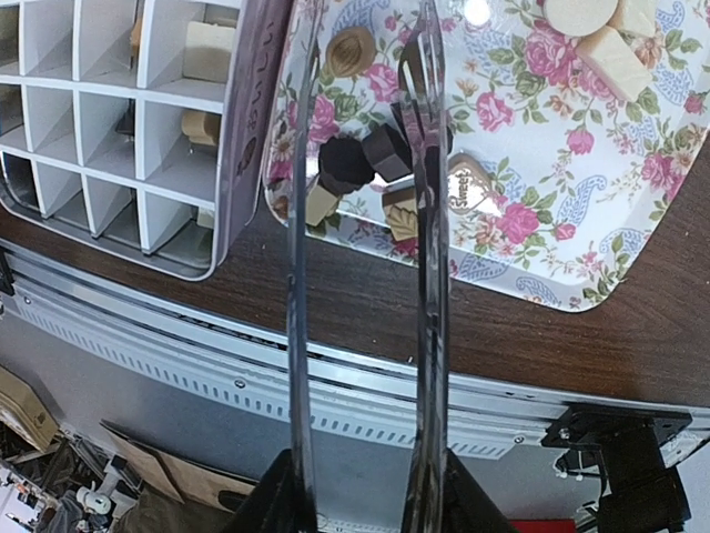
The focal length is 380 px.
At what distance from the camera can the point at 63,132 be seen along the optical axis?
169mm

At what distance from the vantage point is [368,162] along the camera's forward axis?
17.3 centimetres

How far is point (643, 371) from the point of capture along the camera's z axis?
0.264m

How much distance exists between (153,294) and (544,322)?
0.302 meters

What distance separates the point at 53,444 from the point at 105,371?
3593 millimetres

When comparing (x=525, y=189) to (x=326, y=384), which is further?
(x=326, y=384)

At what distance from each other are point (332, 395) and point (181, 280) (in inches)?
6.27

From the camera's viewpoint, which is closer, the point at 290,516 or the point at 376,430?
the point at 290,516

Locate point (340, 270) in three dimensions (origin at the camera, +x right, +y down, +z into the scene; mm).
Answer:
(-13, 4, 238)

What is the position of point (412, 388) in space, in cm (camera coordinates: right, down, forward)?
(4.3, 10.3, 29.7)

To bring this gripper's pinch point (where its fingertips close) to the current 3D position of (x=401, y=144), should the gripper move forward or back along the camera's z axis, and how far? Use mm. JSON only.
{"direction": "forward", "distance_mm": 69}

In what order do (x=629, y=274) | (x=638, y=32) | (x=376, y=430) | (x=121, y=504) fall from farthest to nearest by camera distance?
(x=121, y=504)
(x=376, y=430)
(x=629, y=274)
(x=638, y=32)

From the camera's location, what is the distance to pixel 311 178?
19.5 centimetres

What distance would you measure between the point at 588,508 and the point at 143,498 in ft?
2.823

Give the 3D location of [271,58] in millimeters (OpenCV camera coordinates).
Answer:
(-40, -93, 151)

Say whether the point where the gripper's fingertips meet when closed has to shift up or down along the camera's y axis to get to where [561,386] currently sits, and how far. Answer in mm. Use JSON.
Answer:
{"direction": "down", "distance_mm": 52}

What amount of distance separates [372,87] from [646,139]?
0.488ft

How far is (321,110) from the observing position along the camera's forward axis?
0.574 ft

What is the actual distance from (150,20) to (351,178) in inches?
4.46

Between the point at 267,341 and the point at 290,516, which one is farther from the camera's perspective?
the point at 267,341

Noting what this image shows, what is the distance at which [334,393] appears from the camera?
0.314m

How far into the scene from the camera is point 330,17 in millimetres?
147

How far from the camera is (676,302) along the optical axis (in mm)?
218

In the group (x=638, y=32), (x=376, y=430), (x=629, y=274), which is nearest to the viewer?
(x=638, y=32)

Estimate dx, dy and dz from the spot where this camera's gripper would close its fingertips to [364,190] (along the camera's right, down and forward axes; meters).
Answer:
(0.001, -0.093, 0.106)

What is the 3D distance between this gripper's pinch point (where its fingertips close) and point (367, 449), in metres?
0.308

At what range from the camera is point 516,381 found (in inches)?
11.13
